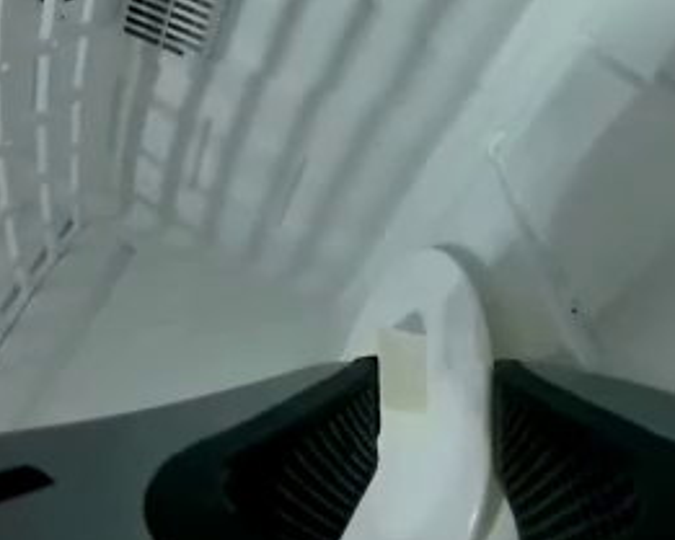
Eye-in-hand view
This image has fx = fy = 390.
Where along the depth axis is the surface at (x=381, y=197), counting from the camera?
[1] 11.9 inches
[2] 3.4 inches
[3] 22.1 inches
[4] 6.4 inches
1
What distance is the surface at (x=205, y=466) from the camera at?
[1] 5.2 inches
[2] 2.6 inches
2
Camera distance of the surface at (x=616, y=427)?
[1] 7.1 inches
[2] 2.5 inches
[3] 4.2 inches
2
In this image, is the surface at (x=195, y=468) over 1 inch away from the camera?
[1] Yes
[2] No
1
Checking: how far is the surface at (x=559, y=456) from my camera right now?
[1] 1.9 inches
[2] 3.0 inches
2
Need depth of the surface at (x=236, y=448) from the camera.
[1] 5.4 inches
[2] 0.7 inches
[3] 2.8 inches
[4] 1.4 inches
3
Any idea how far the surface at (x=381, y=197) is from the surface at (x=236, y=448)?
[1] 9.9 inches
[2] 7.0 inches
1
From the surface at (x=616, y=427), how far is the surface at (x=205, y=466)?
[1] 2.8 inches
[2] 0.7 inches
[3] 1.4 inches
1
